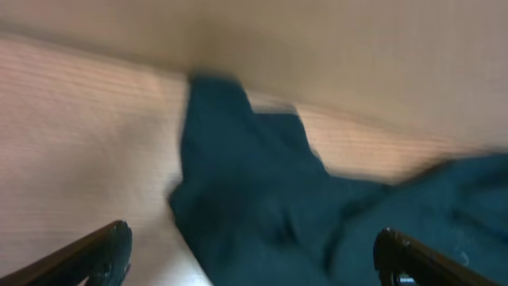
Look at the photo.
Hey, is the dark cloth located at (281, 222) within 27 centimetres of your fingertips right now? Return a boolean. true
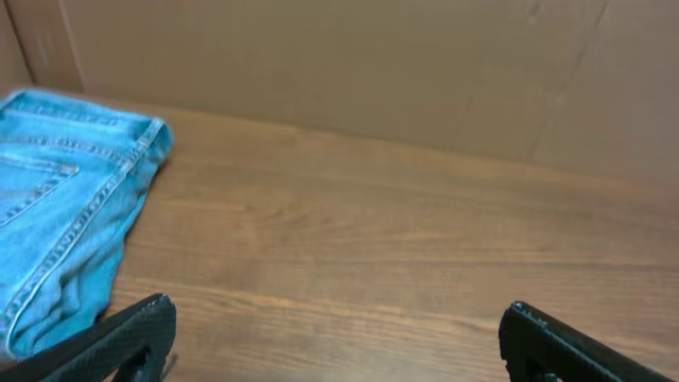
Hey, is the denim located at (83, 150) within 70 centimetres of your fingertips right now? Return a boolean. true
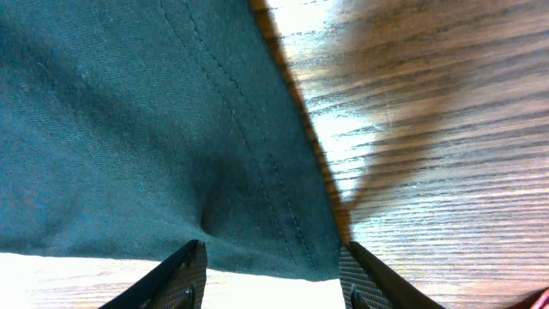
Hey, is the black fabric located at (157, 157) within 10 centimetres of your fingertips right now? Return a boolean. true
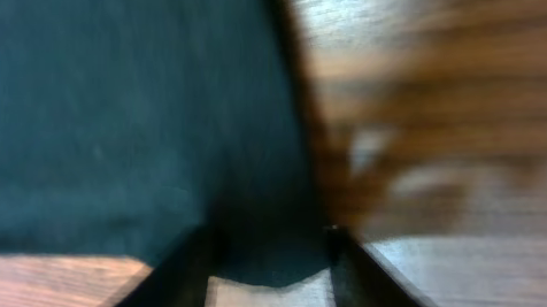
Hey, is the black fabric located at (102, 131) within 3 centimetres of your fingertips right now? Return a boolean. false
